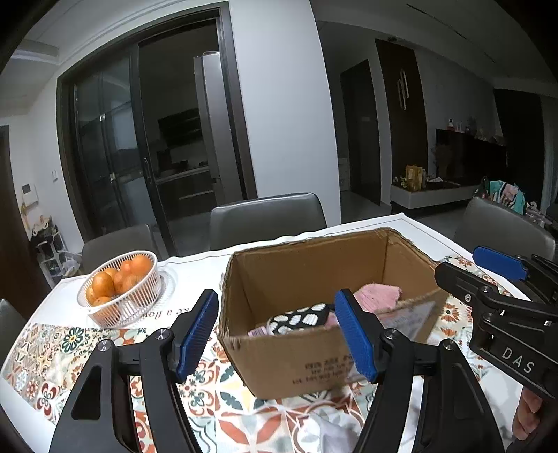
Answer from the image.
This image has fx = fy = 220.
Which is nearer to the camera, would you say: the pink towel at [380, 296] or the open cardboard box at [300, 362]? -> Looks like the open cardboard box.
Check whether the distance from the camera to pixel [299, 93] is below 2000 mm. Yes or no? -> Yes.
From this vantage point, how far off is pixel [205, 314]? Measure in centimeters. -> About 10 cm from the camera.
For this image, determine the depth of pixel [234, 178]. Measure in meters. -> Roughly 1.44 m from the viewpoint.
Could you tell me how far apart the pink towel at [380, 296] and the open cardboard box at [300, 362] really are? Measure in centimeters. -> approx 16 cm
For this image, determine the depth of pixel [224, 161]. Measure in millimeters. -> It's 1409 mm away.
